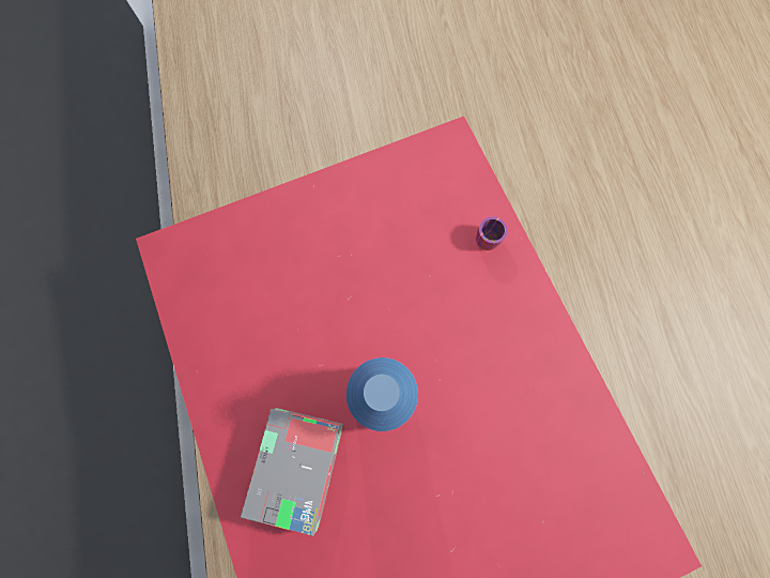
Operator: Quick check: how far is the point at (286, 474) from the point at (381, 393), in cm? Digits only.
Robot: 15.9
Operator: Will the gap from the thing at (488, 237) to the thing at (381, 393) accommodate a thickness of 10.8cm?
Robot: Yes
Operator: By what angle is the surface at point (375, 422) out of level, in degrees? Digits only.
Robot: 54
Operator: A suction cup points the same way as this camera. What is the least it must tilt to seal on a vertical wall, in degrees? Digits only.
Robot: 76
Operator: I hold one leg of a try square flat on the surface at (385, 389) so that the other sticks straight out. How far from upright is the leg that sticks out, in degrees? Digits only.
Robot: 0
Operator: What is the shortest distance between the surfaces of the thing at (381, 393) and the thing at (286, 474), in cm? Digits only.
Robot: 2.0
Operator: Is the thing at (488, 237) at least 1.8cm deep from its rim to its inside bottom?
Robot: Yes
